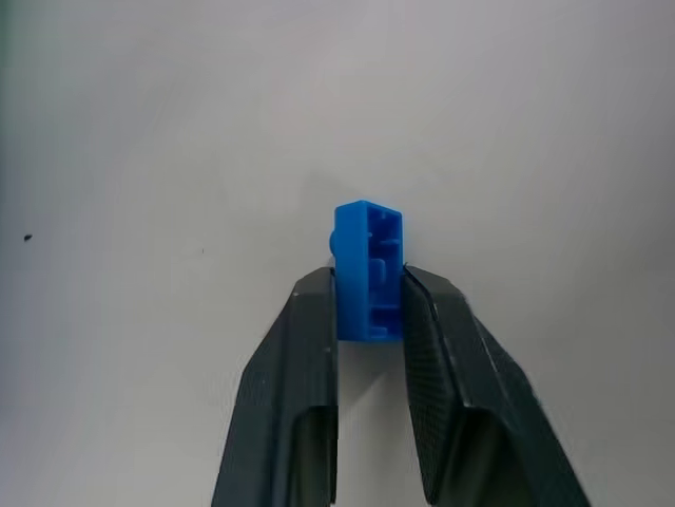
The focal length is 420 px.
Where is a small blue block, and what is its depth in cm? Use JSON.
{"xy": [370, 254], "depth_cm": 10.1}
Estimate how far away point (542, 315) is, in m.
0.091
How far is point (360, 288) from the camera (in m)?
0.091
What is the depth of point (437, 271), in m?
0.098
